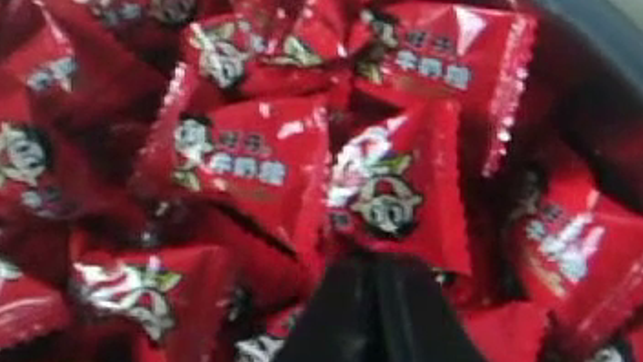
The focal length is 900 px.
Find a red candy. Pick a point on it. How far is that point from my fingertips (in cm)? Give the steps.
Where the fingertips would meet: pixel (376, 321), depth: about 12.0 cm
Red candy: pixel (592, 258), depth: about 15.8 cm
Ahead = object depth - fingertip depth = 15.8 - 12.0 = 3.8 cm
Right of the fingertips: about 3.8 cm
Down from the fingertips: about -0.1 cm
Total distance = sqrt(ahead^2 + right^2 + down^2) = sqrt(3.8^2 + 3.8^2 + (-0.1)^2) = 5.4 cm
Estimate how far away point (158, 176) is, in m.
0.180
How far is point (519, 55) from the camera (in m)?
0.159
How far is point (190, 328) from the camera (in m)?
0.166
